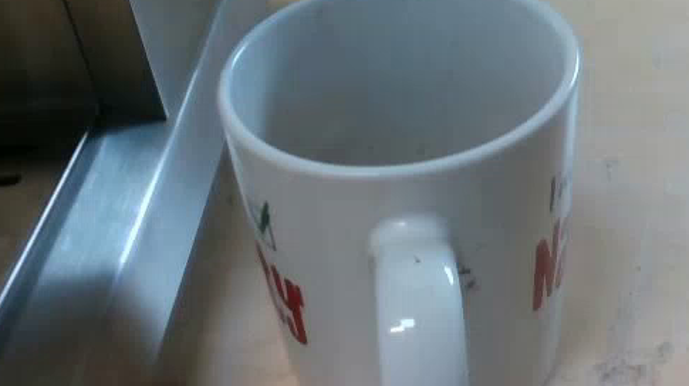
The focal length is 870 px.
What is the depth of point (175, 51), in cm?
27.1
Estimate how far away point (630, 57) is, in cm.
35.8
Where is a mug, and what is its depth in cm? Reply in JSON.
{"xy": [487, 239], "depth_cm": 18.6}
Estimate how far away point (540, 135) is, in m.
0.18
